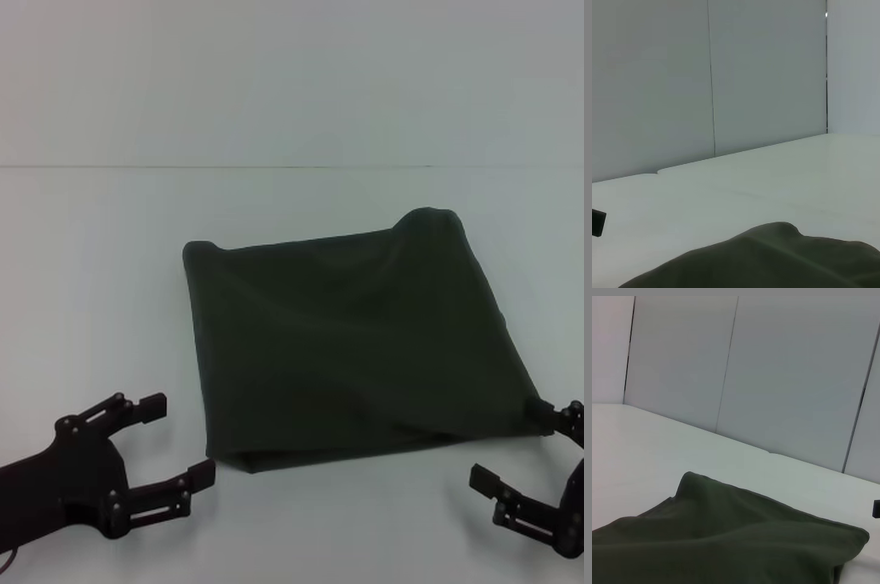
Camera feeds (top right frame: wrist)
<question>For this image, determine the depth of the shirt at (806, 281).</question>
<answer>31.9 cm.</answer>
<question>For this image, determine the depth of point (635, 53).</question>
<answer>94.5 cm.</answer>
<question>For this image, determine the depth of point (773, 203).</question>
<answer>71.4 cm.</answer>
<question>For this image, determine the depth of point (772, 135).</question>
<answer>123.7 cm.</answer>
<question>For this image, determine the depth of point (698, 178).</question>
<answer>90.3 cm.</answer>
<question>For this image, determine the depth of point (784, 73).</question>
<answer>123.6 cm.</answer>
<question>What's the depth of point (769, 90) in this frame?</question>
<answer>Estimated at 120.7 cm.</answer>
